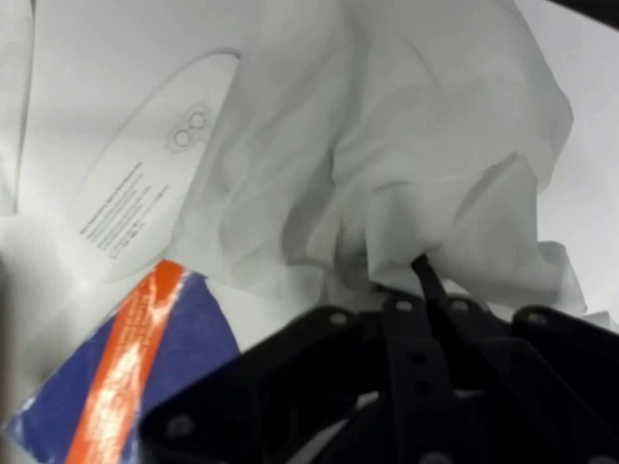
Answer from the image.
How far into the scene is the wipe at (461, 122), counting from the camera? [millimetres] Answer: 149
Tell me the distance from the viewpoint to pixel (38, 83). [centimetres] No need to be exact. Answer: 26
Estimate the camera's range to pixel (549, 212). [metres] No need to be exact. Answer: 0.29
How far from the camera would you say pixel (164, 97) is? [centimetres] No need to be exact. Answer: 26
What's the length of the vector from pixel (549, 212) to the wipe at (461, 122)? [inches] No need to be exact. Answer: 7
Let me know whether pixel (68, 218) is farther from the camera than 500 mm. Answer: no
